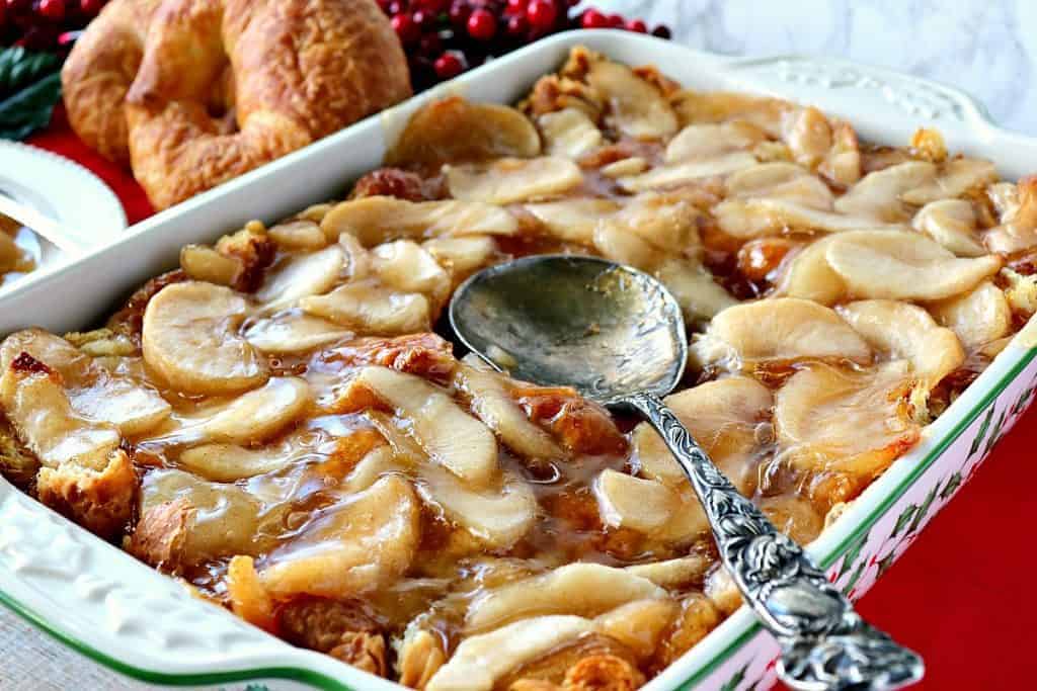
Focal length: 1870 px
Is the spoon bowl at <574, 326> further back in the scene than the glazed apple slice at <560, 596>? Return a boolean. True
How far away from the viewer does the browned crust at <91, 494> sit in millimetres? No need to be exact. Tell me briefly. Around 473 millimetres.
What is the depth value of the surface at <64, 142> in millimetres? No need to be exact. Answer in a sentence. The camera is 772 millimetres from the surface at <64, 142>.
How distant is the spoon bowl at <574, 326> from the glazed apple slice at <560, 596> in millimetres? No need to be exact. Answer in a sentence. They're about 145 millimetres apart.
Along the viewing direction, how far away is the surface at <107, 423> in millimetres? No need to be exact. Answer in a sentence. It's about 509 millimetres away.
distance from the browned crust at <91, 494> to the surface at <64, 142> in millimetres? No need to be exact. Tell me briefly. About 332 millimetres.
